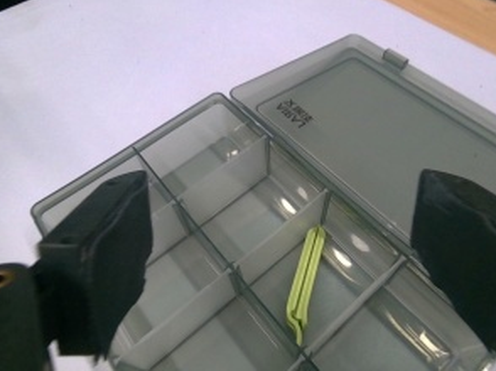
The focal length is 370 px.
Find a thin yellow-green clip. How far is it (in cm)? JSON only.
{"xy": [306, 284], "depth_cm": 19.3}
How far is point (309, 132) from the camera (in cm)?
25.3
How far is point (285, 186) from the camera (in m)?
0.239
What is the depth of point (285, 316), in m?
0.192
